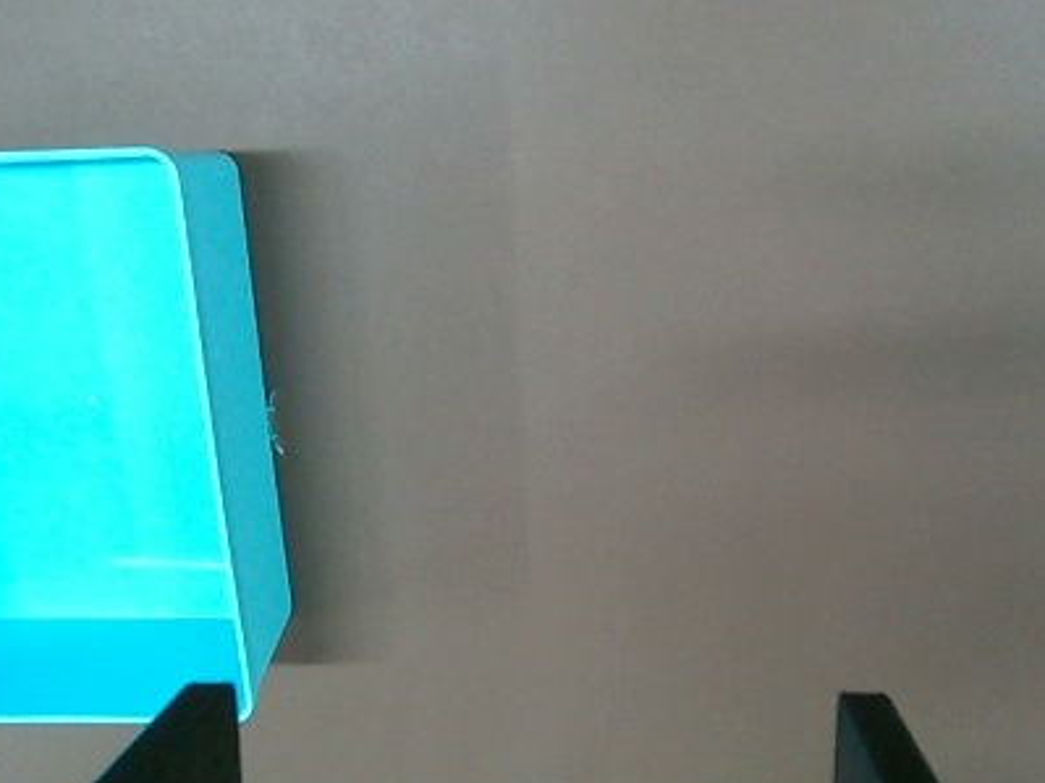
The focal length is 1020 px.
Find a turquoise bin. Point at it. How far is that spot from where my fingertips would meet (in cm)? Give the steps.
Where the fingertips would meet: pixel (539, 748), depth ≈ 16.4 cm
Turquoise bin: pixel (9, 365), depth ≈ 62.9 cm
Ahead = object depth - fingertip depth = 62.9 - 16.4 = 46.5 cm
Right of the fingertips ≈ -36.0 cm
Down from the fingertips ≈ -6.2 cm
Distance = √(ahead² + right² + down²) = √(46.5² + (-36.0)² + (-6.2)²) = 59.1 cm
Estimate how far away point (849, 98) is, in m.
0.56
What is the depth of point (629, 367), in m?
0.61
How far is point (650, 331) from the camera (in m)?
0.61
